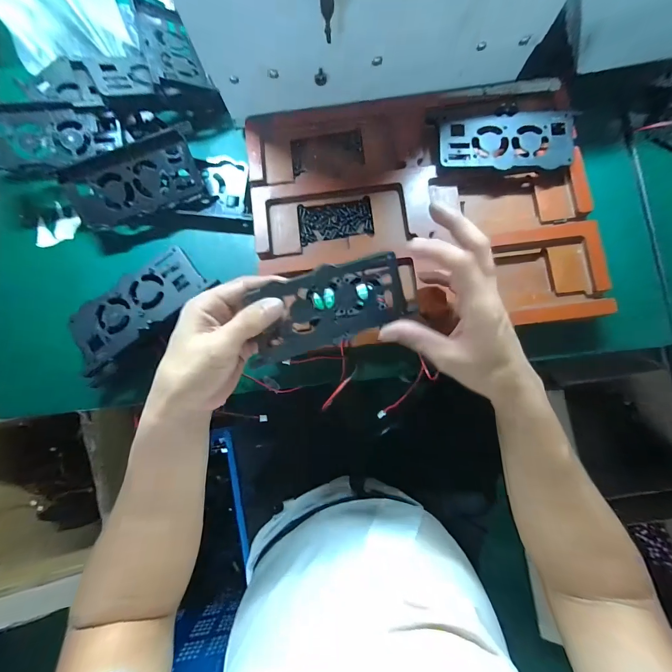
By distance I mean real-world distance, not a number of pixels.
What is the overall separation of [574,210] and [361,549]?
1.370 ft

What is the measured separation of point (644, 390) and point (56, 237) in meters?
0.970

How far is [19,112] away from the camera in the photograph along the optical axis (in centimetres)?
32.3

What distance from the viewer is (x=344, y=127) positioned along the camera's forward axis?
35.8 cm

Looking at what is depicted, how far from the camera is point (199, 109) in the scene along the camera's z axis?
391 millimetres

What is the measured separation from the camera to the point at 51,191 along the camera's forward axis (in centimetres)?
38.3

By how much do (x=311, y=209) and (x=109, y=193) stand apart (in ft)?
0.735

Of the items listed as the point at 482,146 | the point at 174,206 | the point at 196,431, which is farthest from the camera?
the point at 174,206

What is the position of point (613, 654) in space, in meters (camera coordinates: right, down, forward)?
(0.225, 0.258, 0.255)

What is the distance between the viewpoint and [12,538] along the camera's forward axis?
0.659 m

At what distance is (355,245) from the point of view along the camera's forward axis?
1.107 feet

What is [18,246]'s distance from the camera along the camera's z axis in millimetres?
368

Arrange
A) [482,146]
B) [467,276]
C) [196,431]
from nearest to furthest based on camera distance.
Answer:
[467,276] → [196,431] → [482,146]

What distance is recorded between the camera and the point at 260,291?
255 mm

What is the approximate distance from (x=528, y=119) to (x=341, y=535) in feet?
1.611

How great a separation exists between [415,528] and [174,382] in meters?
0.307

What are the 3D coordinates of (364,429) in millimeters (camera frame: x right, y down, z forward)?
(48, 157, 531)

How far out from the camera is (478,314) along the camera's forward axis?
0.769 feet

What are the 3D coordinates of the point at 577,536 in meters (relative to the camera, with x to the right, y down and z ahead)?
(0.208, 0.172, 0.272)

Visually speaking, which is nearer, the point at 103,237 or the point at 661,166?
the point at 103,237

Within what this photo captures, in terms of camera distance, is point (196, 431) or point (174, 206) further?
point (174, 206)

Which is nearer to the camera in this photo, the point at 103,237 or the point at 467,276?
the point at 467,276

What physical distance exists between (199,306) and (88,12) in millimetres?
374
